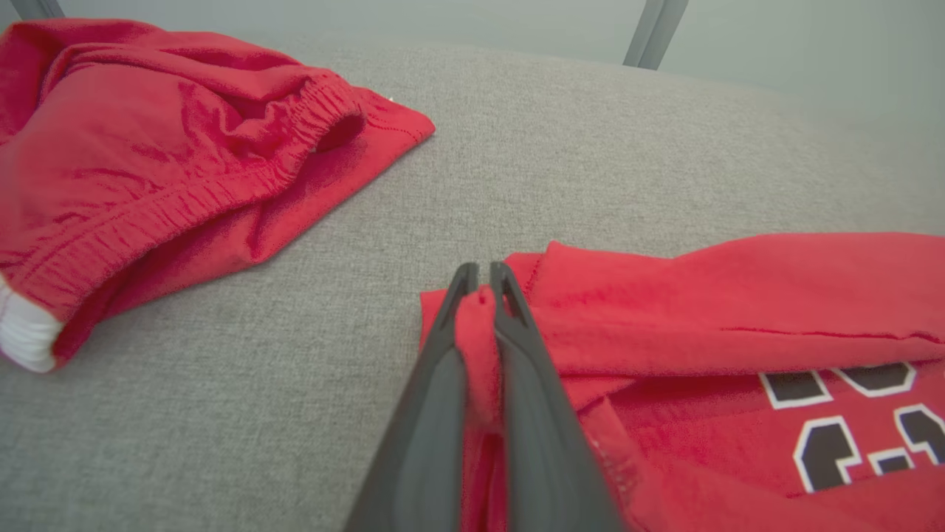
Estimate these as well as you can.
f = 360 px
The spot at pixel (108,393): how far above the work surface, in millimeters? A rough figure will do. 0
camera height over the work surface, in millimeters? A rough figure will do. 129
